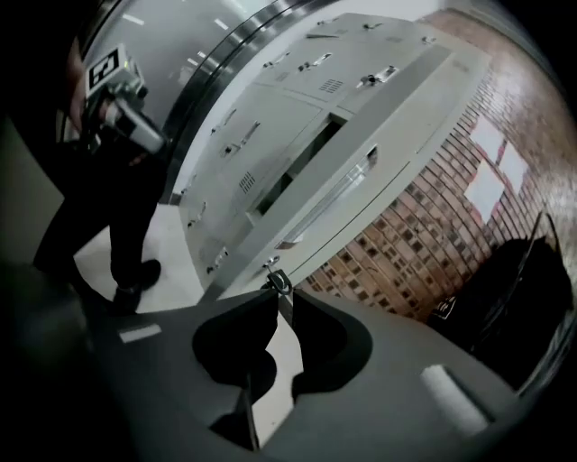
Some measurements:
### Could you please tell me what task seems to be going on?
Reaching for a cabinet handle

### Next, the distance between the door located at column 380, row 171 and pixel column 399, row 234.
approximately 47.4 centimeters

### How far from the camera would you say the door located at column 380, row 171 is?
approximately 26.4 centimeters

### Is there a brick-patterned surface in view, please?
Yes, there is a brick-patterned surface on the right.

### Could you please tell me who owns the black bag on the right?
Can't tell from the photo

